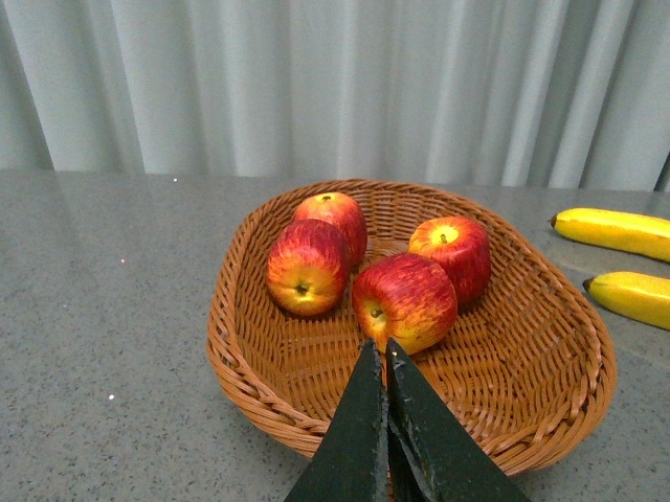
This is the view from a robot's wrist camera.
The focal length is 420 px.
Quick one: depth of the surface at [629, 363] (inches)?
I'd estimate 12.2 inches.
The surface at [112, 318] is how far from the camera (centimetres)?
Roughly 34.4 centimetres from the viewpoint.
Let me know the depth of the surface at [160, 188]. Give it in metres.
Roughly 0.608 metres.
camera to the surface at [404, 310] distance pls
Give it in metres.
0.260 metres or so.
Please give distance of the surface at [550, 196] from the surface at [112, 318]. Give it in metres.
0.591 metres
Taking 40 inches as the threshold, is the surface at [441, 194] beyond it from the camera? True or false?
False.
